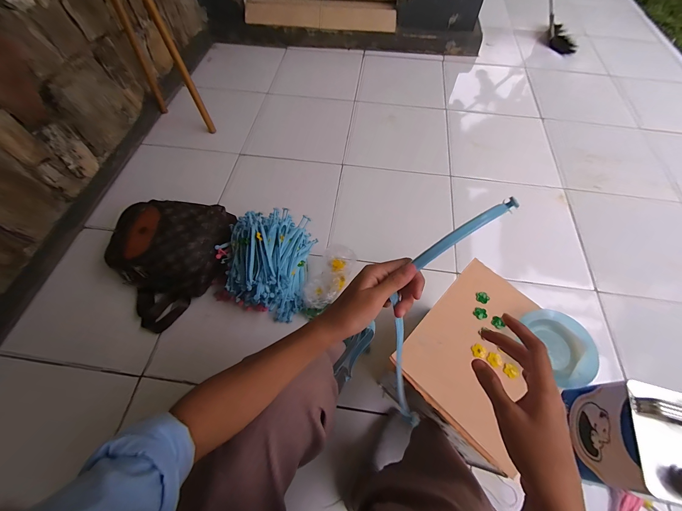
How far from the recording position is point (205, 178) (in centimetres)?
96.5

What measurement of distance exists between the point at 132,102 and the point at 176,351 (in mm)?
909

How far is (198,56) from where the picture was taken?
133.7 centimetres

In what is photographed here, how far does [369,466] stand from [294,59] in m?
1.591

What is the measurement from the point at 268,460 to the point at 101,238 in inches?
36.35

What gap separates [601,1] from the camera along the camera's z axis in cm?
165.4

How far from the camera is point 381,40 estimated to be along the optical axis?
136.8 centimetres

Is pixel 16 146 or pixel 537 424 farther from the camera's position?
pixel 16 146

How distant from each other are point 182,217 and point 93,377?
52.7cm

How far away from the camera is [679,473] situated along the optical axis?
42.5cm

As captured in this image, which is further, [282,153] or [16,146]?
[282,153]

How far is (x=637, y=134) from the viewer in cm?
105.7

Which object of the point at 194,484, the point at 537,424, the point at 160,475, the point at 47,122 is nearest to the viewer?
the point at 537,424

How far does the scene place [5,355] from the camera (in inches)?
28.03

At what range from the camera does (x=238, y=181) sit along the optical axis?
100.7cm

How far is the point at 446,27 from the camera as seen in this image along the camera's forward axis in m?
1.332

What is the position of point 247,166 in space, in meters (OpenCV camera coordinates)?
(-0.333, -0.318, 1.026)

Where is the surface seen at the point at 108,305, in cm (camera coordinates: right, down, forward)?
(-70.5, 15.2, 87.6)

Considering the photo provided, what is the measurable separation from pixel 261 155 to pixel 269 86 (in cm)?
46.5

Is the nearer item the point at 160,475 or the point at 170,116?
the point at 160,475

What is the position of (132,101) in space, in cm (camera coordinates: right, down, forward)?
(-74.5, -55.1, 103.2)

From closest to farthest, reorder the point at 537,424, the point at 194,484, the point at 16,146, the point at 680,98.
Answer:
the point at 537,424, the point at 194,484, the point at 16,146, the point at 680,98

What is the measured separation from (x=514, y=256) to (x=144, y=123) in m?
1.486
